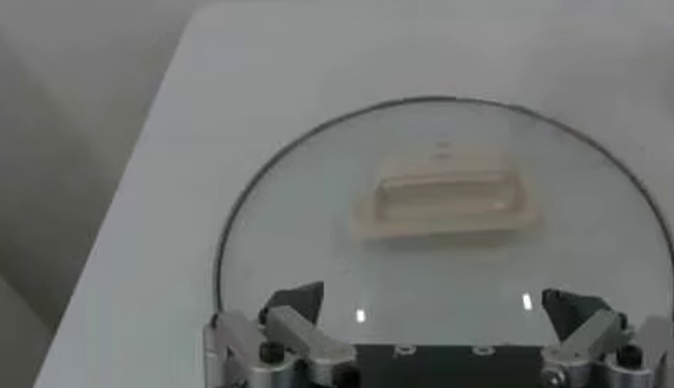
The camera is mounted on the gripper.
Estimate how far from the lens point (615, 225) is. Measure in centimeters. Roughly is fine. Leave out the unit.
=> 32
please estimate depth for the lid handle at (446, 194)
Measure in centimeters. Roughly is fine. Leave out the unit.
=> 31
